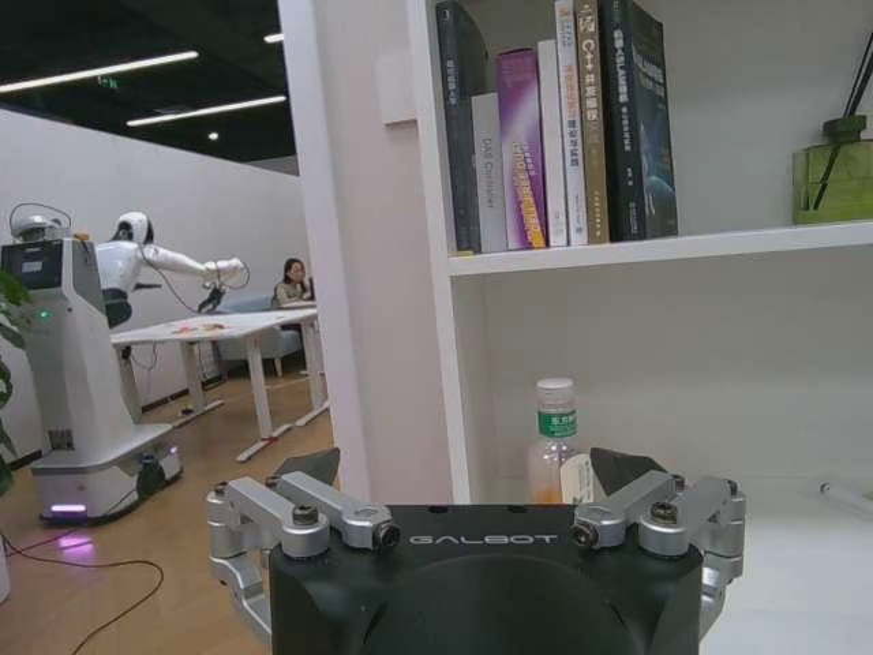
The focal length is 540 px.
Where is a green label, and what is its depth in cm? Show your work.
Position in the image: (555, 426)
Opposite edges: (539, 424), (576, 424)
Apparent span = 576 − 539 = 37 px
Real span ≈ 3.9 cm
Depth = focal length × real span ÷ apparent span = 540 × 3.9 ÷ 37 = 56.9 cm
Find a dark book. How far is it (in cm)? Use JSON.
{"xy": [461, 47], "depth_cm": 55.0}
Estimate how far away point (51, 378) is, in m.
2.38
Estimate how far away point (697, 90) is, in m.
0.66
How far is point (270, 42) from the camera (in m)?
5.51
